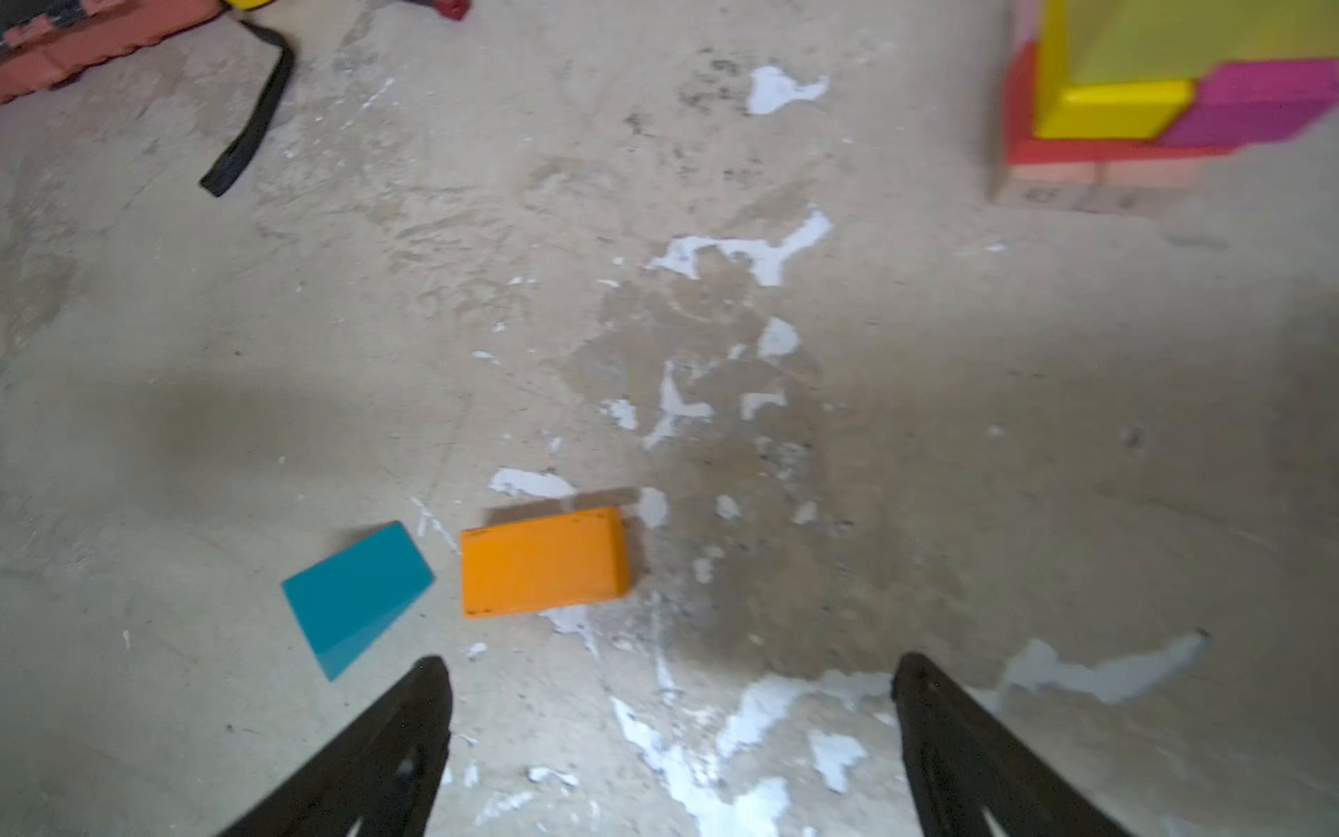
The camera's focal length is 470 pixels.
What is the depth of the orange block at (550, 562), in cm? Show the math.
Real span ≈ 5.9 cm
Endpoints: (462, 575), (626, 551)
Span in pixels = sqrt((626 - 462)^2 + (575 - 551)^2) = 166 px
Depth = focal length * real span / span in pixels = 470 * 5.9 / 166 = 16.7 cm
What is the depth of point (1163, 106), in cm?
12.1
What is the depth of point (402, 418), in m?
0.20
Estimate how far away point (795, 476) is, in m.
0.16
